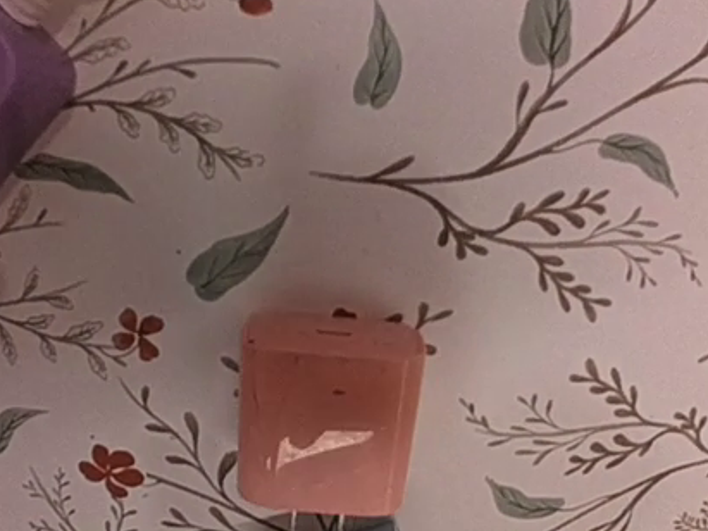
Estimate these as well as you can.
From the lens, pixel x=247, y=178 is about 14.2 cm away.
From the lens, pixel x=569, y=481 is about 16.2 cm away.
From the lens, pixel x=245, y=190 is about 14.2 cm away.
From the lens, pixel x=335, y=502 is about 13.0 cm away.
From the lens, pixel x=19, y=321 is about 14.8 cm away.
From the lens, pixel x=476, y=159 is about 14.2 cm away.
